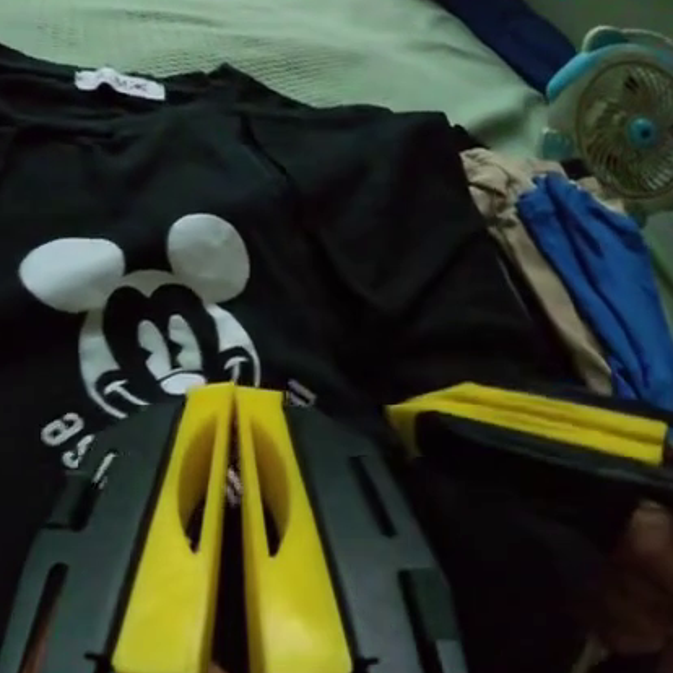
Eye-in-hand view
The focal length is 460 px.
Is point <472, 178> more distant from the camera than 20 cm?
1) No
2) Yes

2

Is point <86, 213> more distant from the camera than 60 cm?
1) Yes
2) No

2

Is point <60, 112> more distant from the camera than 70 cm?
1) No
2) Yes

1

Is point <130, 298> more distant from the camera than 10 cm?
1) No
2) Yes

2

